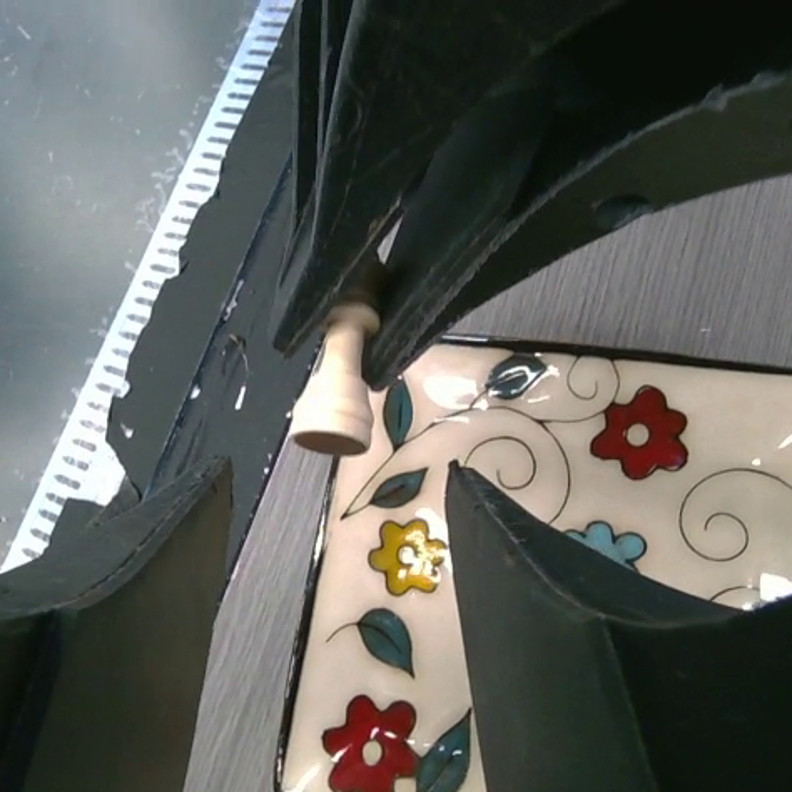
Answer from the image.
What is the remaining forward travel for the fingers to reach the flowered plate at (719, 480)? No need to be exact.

~6 centimeters

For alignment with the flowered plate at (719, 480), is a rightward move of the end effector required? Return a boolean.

true

